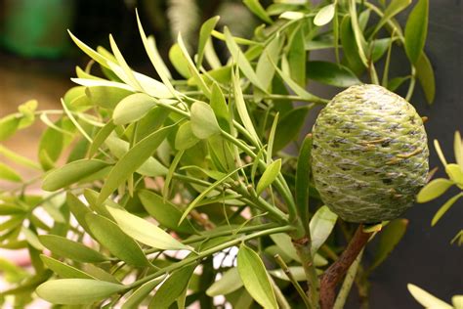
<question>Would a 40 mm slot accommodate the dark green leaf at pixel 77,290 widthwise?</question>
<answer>Yes</answer>
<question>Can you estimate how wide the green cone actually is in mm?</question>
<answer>89 mm</answer>
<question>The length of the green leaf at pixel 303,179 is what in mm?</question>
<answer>70 mm</answer>
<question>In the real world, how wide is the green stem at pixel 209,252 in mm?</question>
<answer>3 mm</answer>
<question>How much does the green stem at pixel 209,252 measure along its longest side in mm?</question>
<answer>132 mm</answer>
